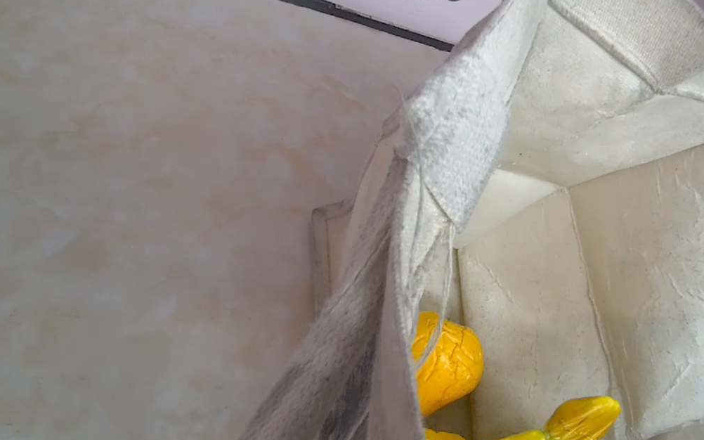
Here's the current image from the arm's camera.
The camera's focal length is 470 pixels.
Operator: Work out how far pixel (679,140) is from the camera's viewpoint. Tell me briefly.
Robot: 229 millimeters, roughly.
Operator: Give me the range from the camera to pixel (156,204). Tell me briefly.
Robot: About 388 millimeters.
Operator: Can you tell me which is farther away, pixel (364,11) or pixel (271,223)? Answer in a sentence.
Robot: Pixel (364,11) is the farther one.
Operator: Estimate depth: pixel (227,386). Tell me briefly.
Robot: Depth: 339 millimeters.
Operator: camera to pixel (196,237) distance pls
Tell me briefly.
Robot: Somewhere near 383 millimeters.
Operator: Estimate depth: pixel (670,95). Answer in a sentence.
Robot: I'd say 194 millimeters.
